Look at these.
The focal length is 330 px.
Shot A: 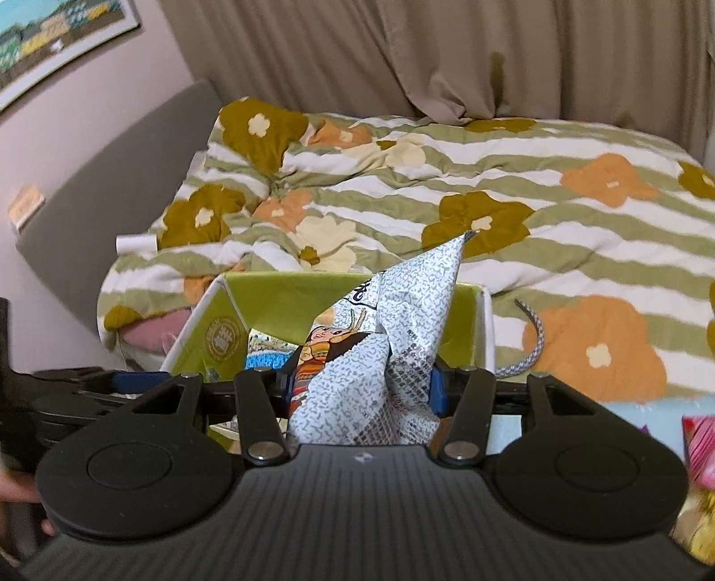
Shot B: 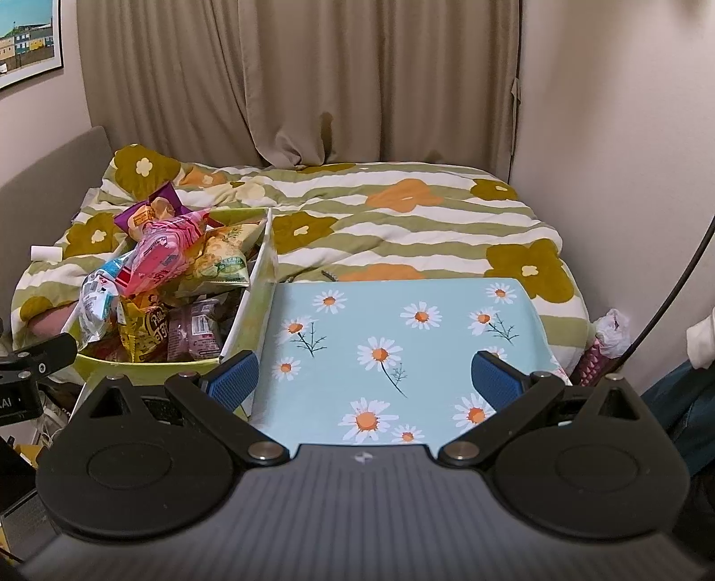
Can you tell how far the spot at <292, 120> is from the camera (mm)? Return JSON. {"result_mm": 1358}
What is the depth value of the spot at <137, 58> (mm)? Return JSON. {"result_mm": 1065}
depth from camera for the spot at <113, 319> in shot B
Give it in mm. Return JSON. {"result_mm": 283}
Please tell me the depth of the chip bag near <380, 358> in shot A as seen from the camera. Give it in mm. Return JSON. {"result_mm": 108}
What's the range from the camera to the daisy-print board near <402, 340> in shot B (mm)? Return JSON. {"result_mm": 457}
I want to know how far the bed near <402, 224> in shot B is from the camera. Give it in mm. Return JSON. {"result_mm": 1039}
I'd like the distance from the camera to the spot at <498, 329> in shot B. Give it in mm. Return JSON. {"result_mm": 465}
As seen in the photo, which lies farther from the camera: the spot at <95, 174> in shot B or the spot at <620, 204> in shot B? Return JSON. {"result": "spot at <95, 174> in shot B"}
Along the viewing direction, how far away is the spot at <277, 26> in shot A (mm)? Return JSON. {"result_mm": 1005}
